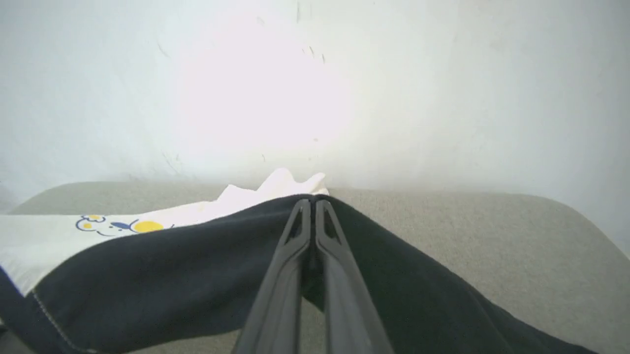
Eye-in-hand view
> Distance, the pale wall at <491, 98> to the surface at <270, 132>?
Best guess: 41 centimetres.
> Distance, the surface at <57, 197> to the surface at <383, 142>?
Best guess: 65 centimetres.
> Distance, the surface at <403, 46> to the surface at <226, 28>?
Best guess: 29 centimetres.
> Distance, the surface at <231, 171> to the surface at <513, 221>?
Best guess: 56 centimetres.
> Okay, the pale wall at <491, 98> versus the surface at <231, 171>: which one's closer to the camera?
It's the pale wall at <491, 98>.
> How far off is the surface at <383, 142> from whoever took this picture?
About 48 centimetres from the camera.
